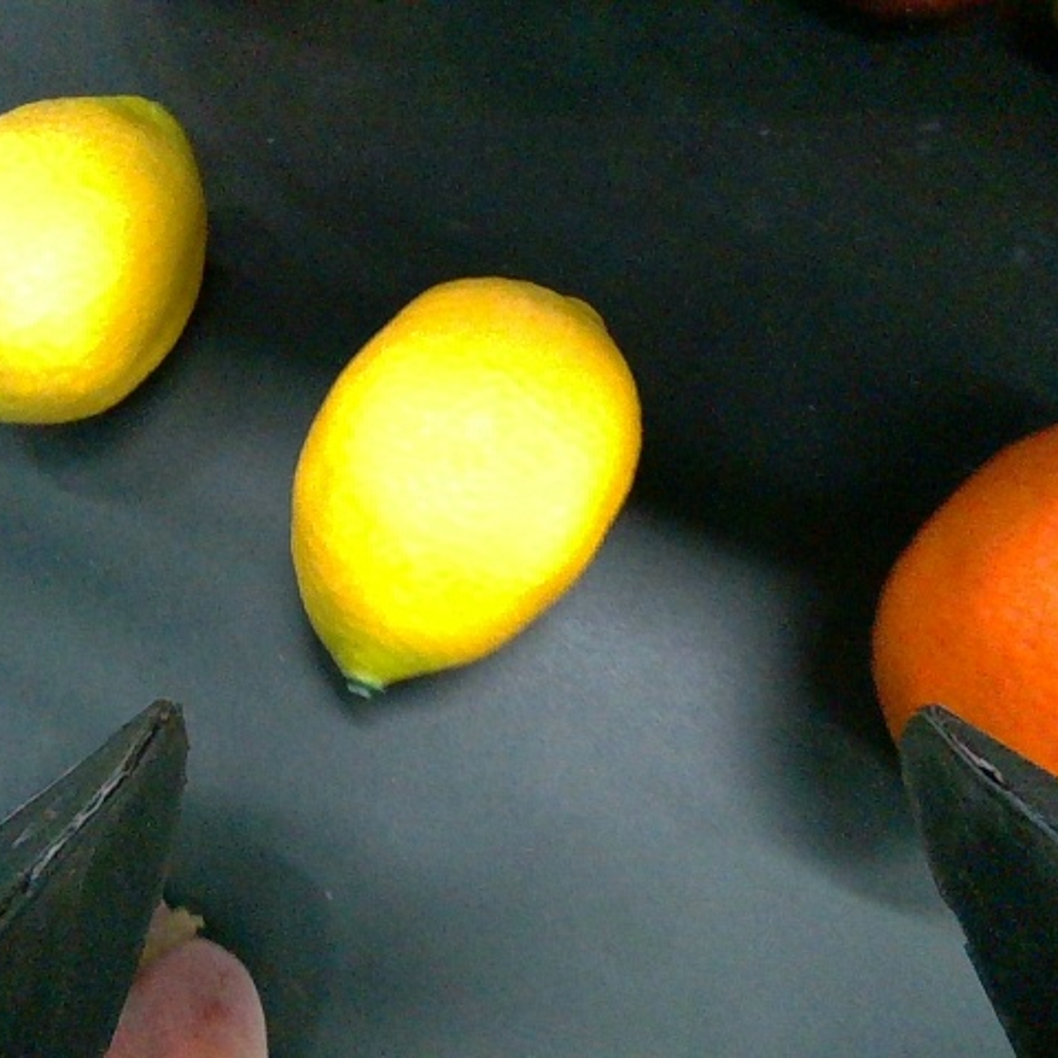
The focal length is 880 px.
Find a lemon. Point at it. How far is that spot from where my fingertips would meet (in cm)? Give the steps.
Where the fingertips would meet: at (533, 737), depth ≈ 10.0 cm
Lemon: at (466, 472), depth ≈ 15.2 cm
Forward = object depth - fingertip depth = 15.2 - 10.0 = 5.2 cm
Right of the fingertips ≈ -0.8 cm
Down from the fingertips ≈ -3.4 cm
Total distance = √(forward² + right² + down²) = √(5.2² + (-0.8)² + (-3.4)²) = 6.3 cm
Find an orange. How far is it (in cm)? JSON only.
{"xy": [1039, 620], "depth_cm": 13.5}
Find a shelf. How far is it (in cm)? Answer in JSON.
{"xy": [752, 199], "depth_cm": 24.0}
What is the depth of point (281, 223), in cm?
23.2
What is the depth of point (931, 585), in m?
0.15
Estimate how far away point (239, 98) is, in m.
0.24
